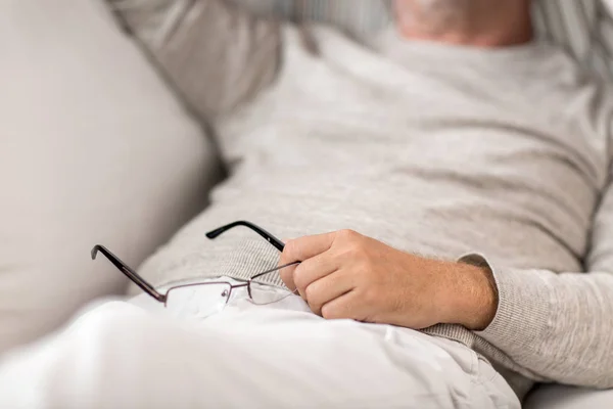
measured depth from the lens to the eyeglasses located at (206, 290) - 84.7 centimetres
